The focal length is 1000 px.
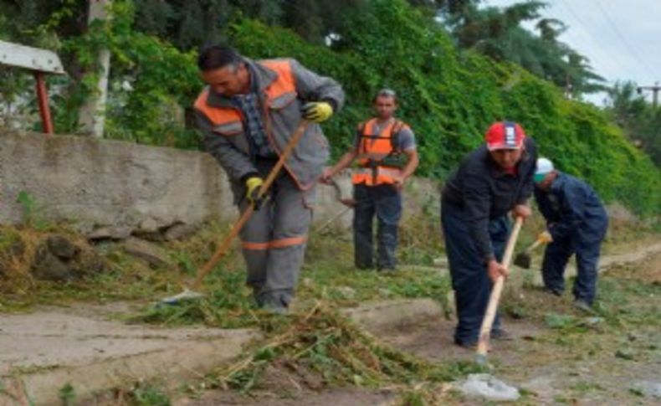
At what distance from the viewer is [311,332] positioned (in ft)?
16.8

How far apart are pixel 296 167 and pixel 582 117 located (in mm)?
16263

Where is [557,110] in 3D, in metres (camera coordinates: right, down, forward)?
(4.31, -1.76, 18.92)

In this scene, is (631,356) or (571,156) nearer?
(631,356)

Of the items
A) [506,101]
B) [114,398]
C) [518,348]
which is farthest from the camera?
[506,101]

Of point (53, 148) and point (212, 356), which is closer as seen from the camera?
point (212, 356)

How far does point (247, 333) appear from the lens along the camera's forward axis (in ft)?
17.2

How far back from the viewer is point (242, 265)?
870 centimetres

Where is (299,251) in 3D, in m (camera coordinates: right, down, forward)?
(-0.18, 0.29, 5.88)

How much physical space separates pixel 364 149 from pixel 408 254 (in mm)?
2526

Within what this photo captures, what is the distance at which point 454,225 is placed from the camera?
657 cm

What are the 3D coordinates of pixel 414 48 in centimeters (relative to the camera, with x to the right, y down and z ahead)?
(112, -206, 1326)

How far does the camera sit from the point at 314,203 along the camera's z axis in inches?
239

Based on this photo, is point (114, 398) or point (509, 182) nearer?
point (114, 398)

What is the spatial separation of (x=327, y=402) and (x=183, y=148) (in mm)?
5043

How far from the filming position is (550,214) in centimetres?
916

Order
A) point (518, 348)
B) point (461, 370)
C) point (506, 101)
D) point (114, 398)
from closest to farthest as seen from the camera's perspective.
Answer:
1. point (114, 398)
2. point (461, 370)
3. point (518, 348)
4. point (506, 101)

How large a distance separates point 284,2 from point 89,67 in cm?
356

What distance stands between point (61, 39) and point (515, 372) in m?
4.84

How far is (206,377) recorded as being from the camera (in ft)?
15.4

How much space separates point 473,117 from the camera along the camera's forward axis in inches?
596

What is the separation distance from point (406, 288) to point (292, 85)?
2.65 m

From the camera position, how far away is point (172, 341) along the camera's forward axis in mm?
4898
